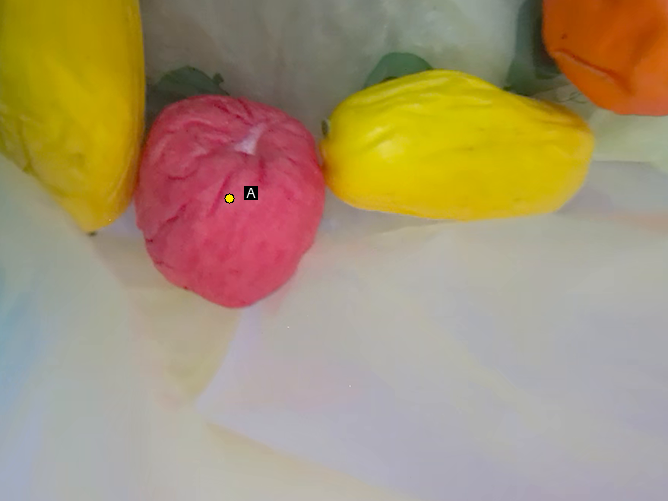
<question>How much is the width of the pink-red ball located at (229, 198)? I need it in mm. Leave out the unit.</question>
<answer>61</answer>
